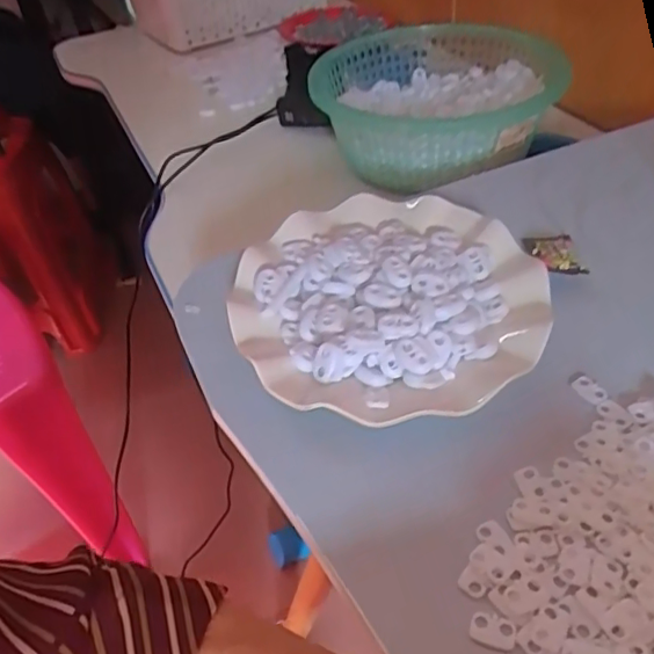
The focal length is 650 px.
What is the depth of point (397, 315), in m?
0.360
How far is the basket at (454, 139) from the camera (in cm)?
62.3
